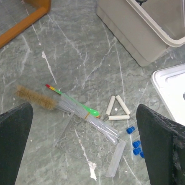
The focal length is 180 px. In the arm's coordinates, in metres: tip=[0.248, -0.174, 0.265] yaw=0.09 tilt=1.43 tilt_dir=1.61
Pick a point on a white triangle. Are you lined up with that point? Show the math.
White triangle: at (117, 109)
Spot straight below the gripper: (50, 156)
Offset right in the picture ~ 0.149 m
Offset up in the picture ~ 0.117 m
Picture right, in the arm's axes = (cos(yaw), sin(yaw)) = (cos(0.09), sin(0.09)) = (0.996, 0.090)
Picture up, in the arm's axes = (-sin(yaw), cos(yaw)) = (-0.090, 0.996)
Move = offset right * picture right + offset up * picture up = 0.149 * (0.996, 0.090) + 0.117 * (-0.090, 0.996) = (0.138, 0.130) m
Goal = tip + move = (0.248, -0.174) + (0.138, 0.130) = (0.386, -0.044) m
Length of the move = sqrt(0.138**2 + 0.130**2) = 0.190 m
Lined up (within 0.02 m)? 0.190 >= 0.02, so no
